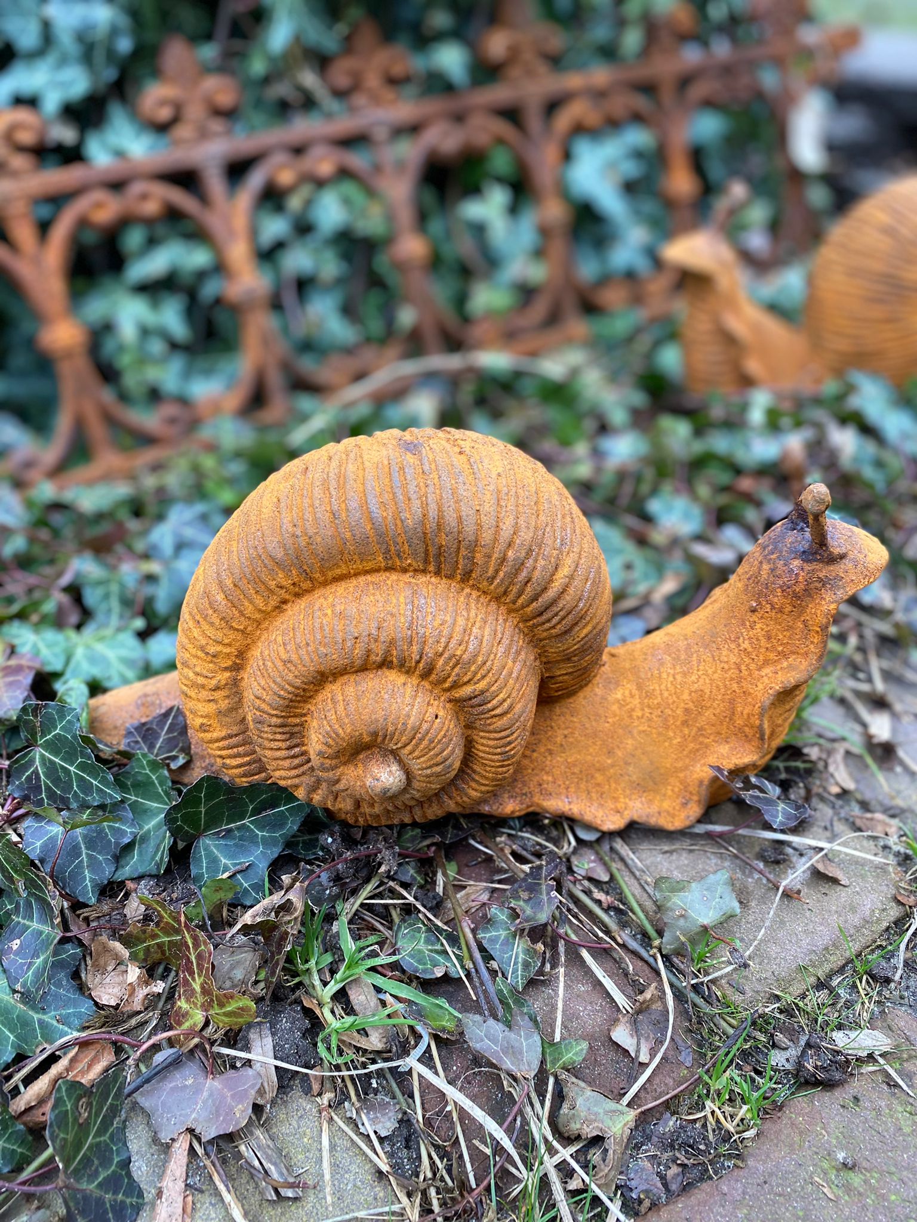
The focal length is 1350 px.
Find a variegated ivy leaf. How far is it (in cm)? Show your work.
Pixel: (235, 830)
Endpoints: (168, 827), (295, 830)
Apparent size = sqrt((295 - 168)^2 + (830 - 827)^2) = 127 px
Actual size ≈ 4.7 cm
Depth = focal length * actual size / apparent size = 1350 * 4.7 / 127 = 50.0 cm
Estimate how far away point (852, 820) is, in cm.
53.8
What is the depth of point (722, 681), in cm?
49.6
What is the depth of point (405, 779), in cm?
46.4
